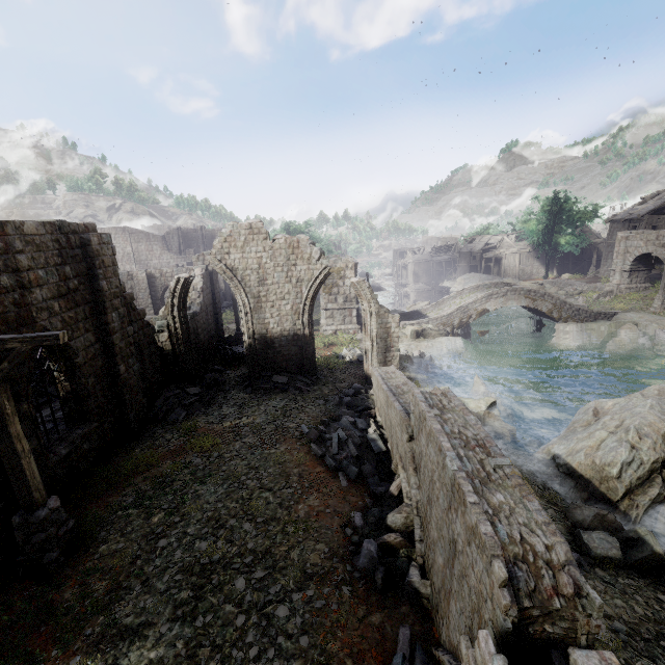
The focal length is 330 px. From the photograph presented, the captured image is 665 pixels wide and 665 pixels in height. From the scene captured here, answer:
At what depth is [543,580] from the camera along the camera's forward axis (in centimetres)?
318

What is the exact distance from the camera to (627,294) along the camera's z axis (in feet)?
111

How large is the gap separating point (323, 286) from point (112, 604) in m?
22.3

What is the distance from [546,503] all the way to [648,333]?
26702 millimetres

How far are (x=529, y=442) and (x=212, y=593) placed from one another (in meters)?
13.0

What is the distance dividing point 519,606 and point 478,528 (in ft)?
2.23

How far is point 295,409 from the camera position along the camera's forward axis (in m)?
13.4

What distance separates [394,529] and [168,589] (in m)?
4.32

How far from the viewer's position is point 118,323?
451 inches

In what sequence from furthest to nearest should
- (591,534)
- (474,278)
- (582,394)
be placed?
(474,278) > (582,394) > (591,534)

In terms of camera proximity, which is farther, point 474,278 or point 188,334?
point 474,278

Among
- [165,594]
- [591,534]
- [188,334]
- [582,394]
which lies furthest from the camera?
[582,394]

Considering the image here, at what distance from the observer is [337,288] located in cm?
2633

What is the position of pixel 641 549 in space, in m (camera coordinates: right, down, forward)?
(6.76, 4.74, 7.27)

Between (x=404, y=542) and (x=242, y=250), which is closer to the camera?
(x=404, y=542)

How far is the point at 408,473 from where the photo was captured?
7.30 meters

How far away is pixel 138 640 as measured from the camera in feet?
17.0

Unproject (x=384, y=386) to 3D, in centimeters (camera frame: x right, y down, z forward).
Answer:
(164, 167, 1038)

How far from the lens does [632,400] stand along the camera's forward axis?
12.4 m

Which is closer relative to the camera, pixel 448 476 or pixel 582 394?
pixel 448 476

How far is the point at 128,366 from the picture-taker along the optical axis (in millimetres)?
11852

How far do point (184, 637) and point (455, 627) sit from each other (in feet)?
13.5

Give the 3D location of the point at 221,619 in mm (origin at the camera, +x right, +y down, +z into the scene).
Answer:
(-1794, 4658, 5391)
